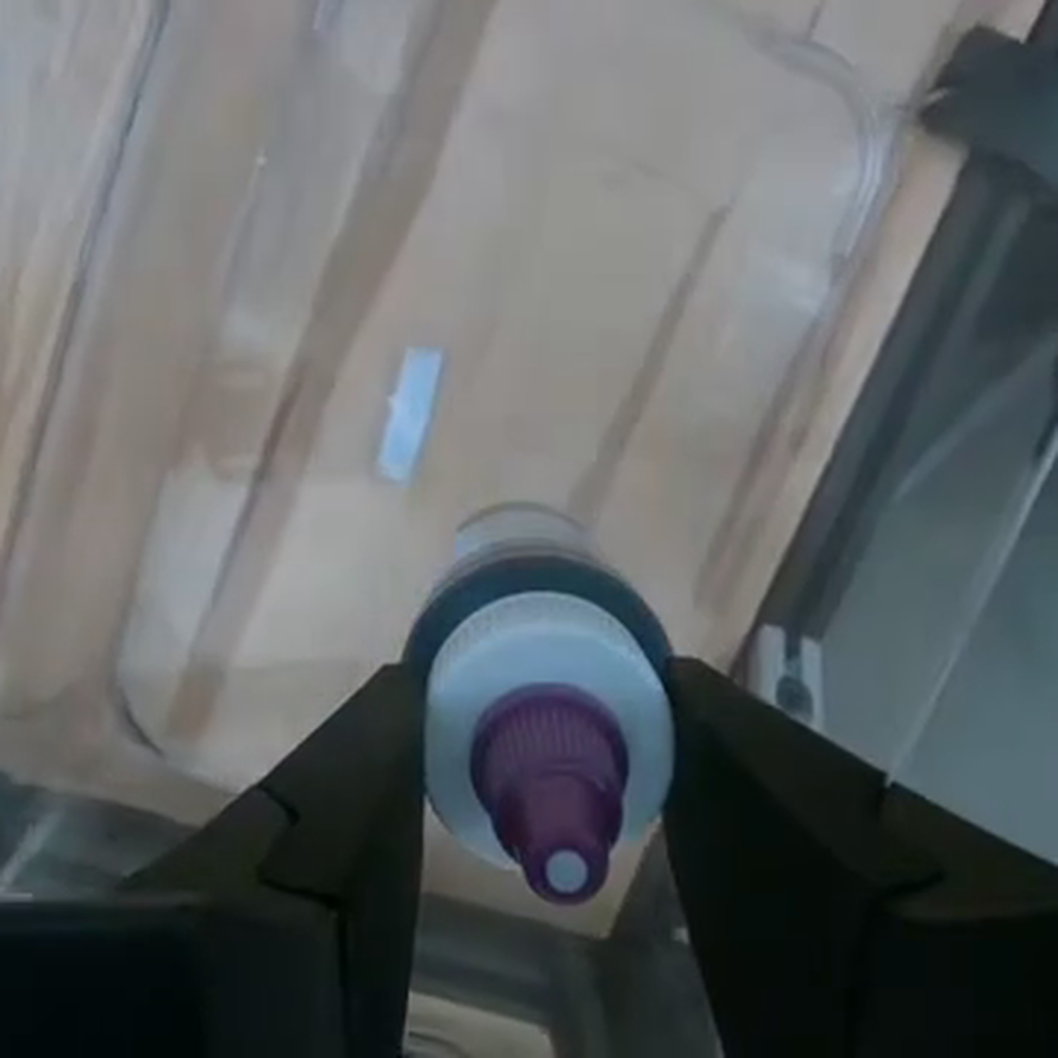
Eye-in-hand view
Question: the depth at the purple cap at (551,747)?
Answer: About 0.09 m

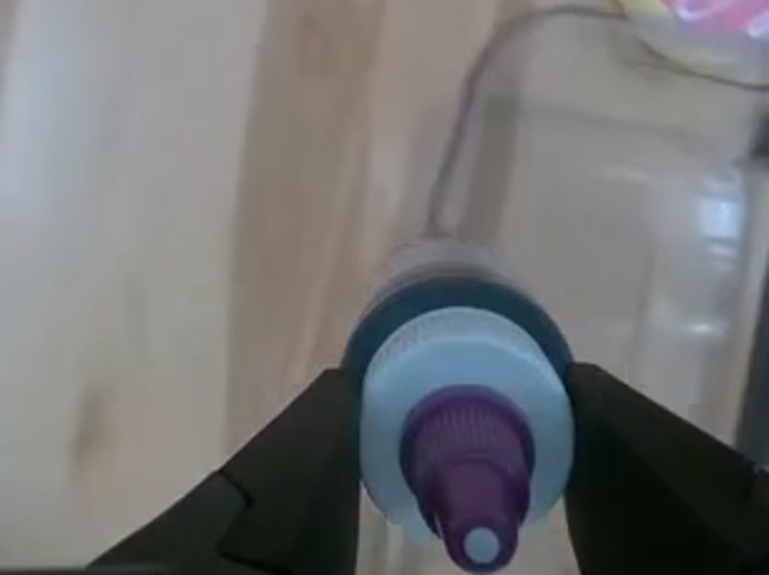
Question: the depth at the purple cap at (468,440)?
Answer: About 0.09 m

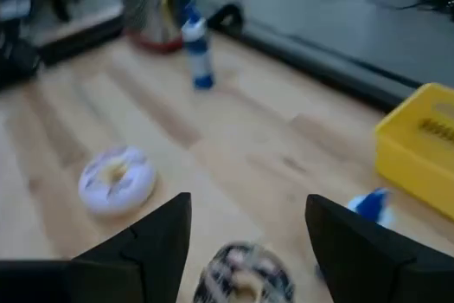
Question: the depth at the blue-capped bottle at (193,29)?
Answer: About 0.37 m

